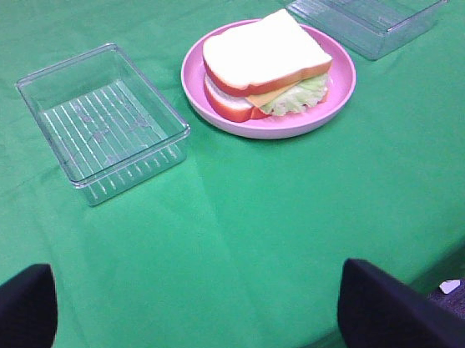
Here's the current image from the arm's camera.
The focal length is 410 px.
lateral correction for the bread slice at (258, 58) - right
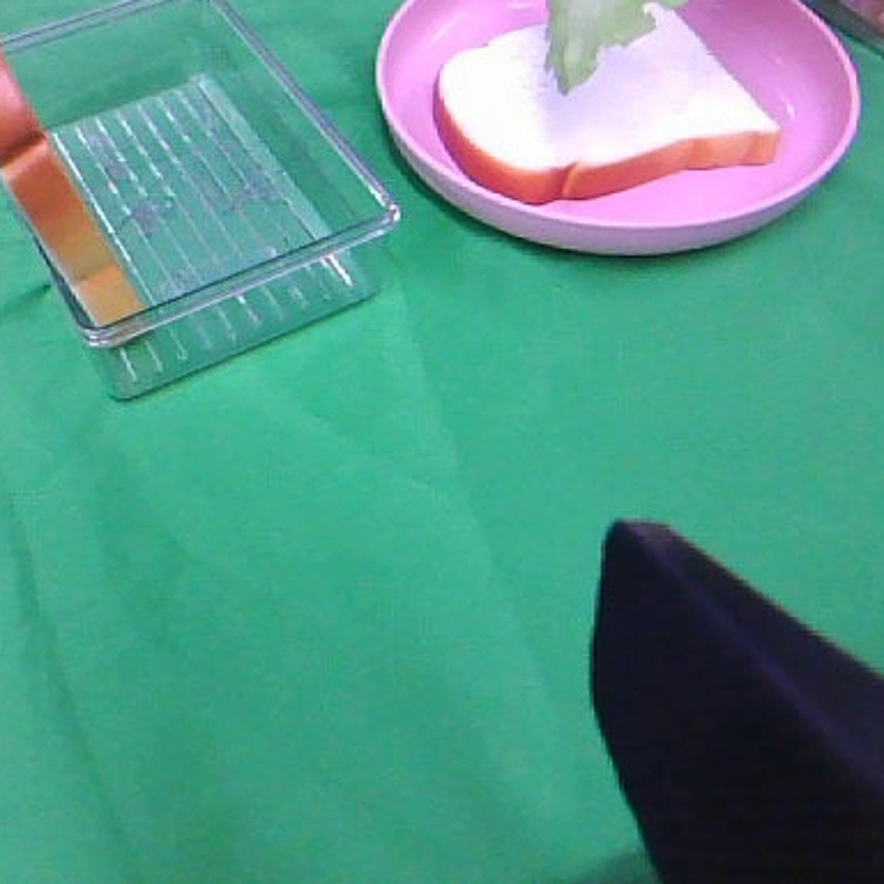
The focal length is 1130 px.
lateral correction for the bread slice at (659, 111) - right
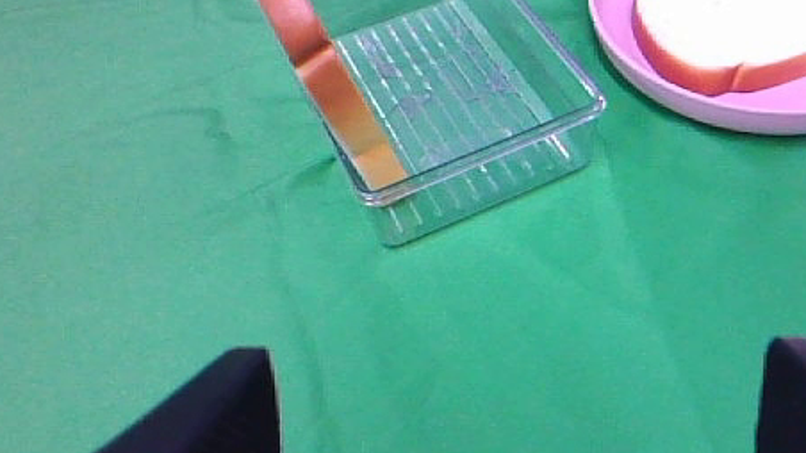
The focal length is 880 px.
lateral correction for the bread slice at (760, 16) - right
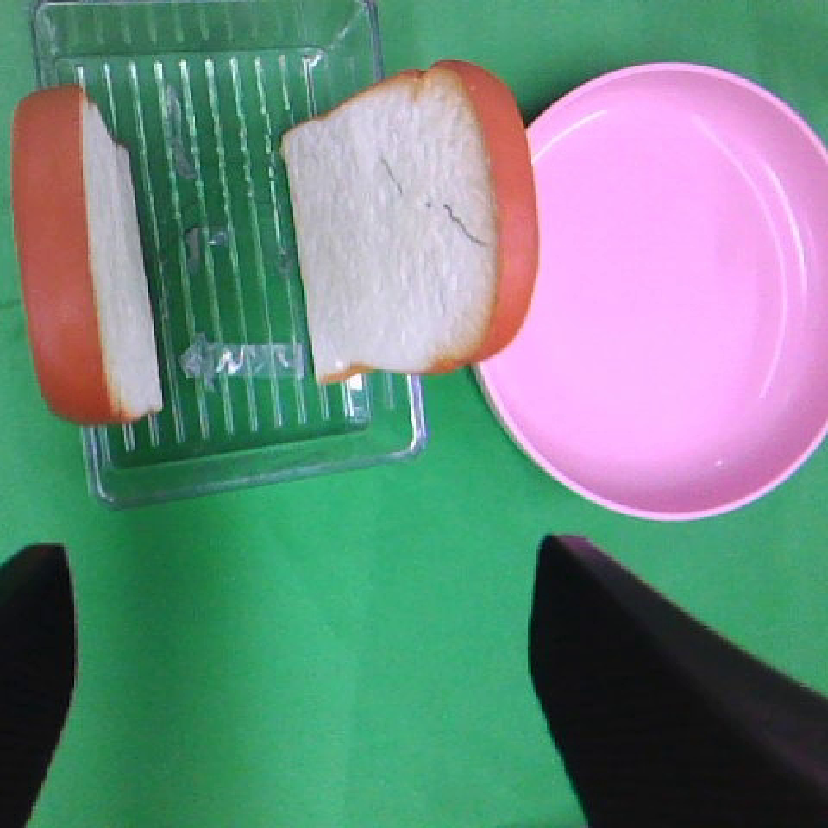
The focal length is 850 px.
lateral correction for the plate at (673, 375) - right
